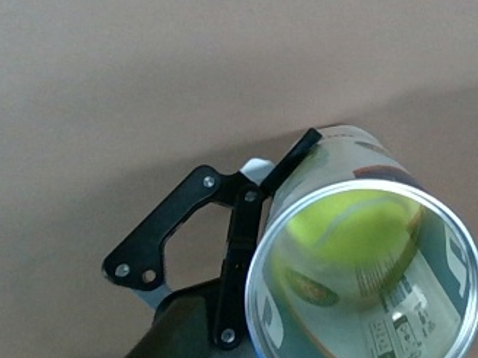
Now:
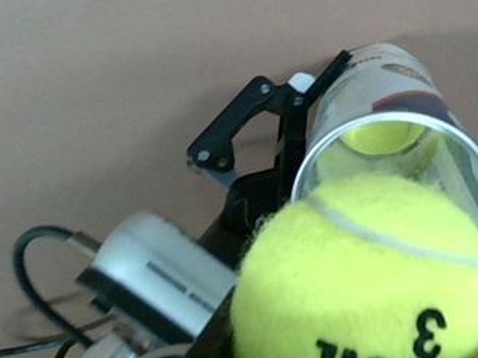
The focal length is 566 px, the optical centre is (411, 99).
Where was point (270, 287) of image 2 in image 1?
moved
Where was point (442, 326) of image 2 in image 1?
out of view
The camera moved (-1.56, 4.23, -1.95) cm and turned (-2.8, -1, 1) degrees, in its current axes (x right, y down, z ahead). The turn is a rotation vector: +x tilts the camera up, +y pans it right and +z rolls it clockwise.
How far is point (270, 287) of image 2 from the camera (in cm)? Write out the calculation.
Match in image 1: it moved, so can't triangulate
Depth by eye ≈ 11.8 cm
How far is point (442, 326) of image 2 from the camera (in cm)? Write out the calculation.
Match in image 1: out of view, so can't triangulate
Depth by eye ≈ 11.3 cm
